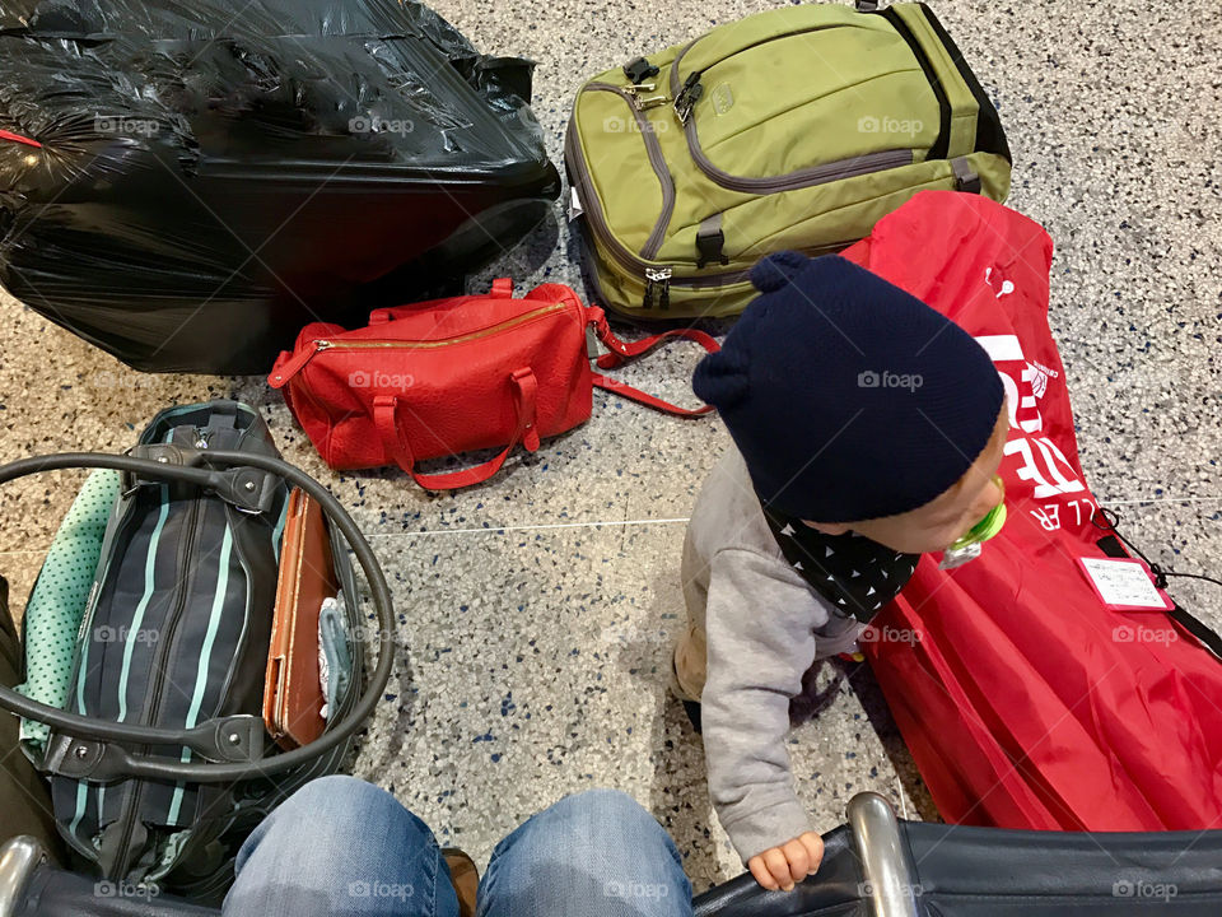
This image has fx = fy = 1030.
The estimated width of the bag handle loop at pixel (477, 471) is 15.9 centimeters.
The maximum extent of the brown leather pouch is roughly 22.7 centimeters.
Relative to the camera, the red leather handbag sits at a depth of 104.3 centimeters.
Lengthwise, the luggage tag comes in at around 8.8 centimeters.
